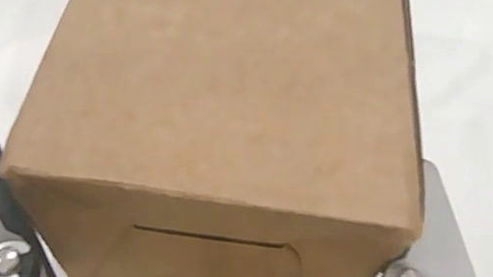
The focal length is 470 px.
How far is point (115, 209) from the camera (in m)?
0.09
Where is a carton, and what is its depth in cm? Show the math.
Pixel: (222, 103)
Edges: (21, 107), (419, 155)
Span in the image = sqrt((419 - 21)^2 + (155 - 107)^2) = 401 px
Real span ≈ 7.8 cm
Depth = focal length * real span / span in the image = 470 * 7.8 / 401 = 9.1 cm
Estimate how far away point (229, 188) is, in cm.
8.5
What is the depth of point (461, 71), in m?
0.21
